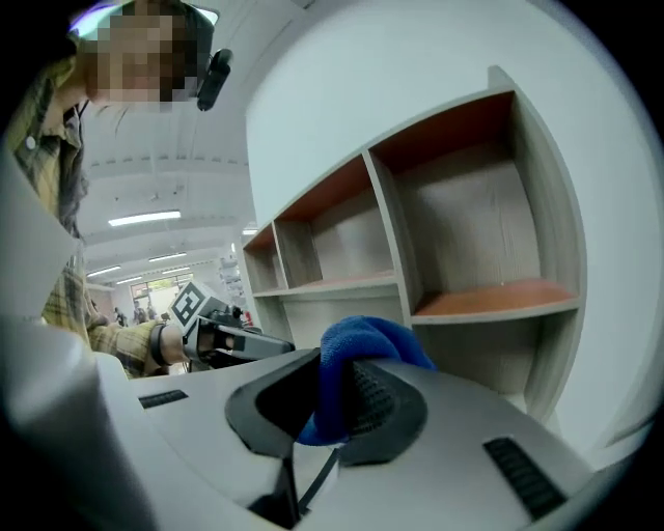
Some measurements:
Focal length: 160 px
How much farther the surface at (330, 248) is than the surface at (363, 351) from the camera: 0.387 metres.
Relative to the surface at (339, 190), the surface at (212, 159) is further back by 1.193 metres.
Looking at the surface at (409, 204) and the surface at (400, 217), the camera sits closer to the surface at (400, 217).
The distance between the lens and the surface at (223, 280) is 3.634 metres.
